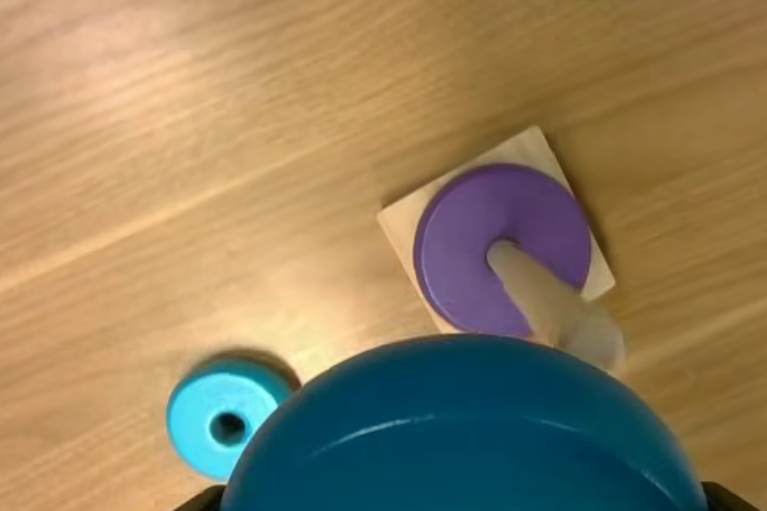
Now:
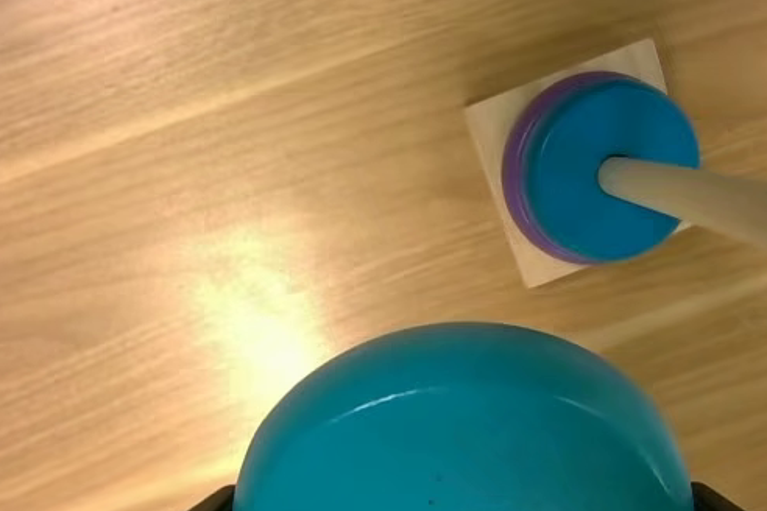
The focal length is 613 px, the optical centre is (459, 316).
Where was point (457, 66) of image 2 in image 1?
[374, 162]
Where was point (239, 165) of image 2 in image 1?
[187, 268]
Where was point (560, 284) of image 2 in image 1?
hidden
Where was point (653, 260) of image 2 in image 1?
hidden
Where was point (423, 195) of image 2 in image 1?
[356, 280]
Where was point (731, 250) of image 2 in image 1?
[663, 305]
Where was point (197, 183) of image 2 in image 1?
[151, 286]
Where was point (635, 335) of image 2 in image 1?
hidden
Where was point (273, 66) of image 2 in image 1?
[210, 178]
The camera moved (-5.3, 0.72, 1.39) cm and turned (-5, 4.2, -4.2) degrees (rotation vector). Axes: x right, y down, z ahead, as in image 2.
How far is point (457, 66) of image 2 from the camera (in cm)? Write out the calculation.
Same point in image 1: (374, 162)
Lens distortion: small
Without the rotation = (374, 162) rotated by (5, -4.2, 4.2) degrees = (339, 94)
Parallax in x = 339 − 457 = -118 px
Pixels from centre = 339 − 459 = -120 px
Depth = (focal length × move right − pixels from centre × move ahead) ÷ parallax = (613 × (-5.3) − (-120) × 1.39) ÷ (-118) = (-3248.9 − (-166.8)) ÷ (-118) = -3082.1 ÷ (-118) = 26.1 cm
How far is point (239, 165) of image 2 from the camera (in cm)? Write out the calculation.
Same point in image 1: (187, 268)
Lens distortion: small
Without the rotation = (187, 268) rotated by (5, -4.2, 4.2) degrees = (134, 188)
Parallax in x = 134 − 239 = -105 px
Pixels from centre = 134 − 459 = -325 px
Depth = (focal length × move right − pixels from centre × move ahead) ÷ parallax = (613 × (-5.3) − (-325) × 1.39) ÷ (-105) = (-3248.9 − (-451.75)) ÷ (-105) = -2797.15 ÷ (-105) = 26.6 cm
